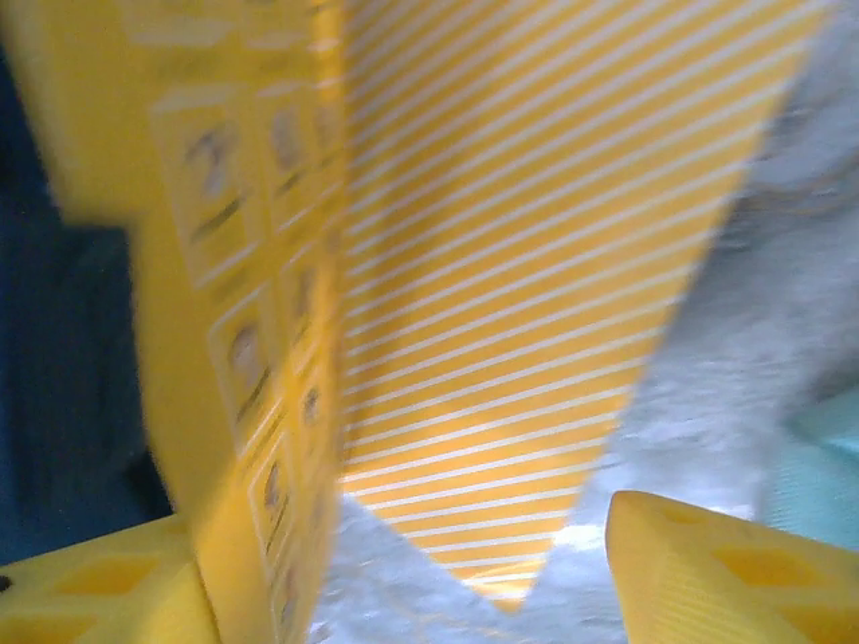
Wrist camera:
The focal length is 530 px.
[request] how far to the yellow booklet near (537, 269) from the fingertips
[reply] 7.6 centimeters
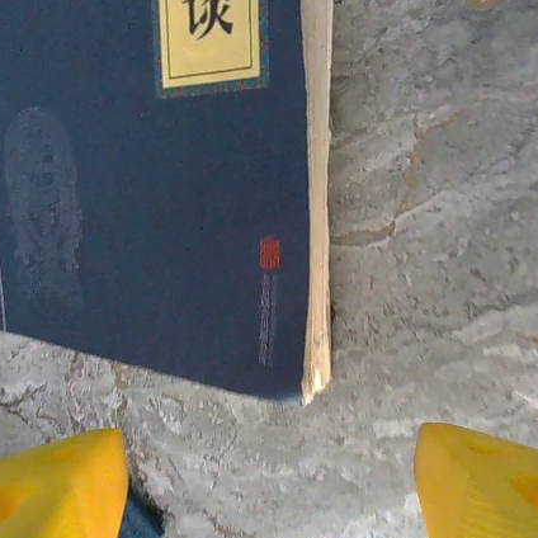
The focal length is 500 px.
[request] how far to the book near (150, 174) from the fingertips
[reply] 8.0 centimeters
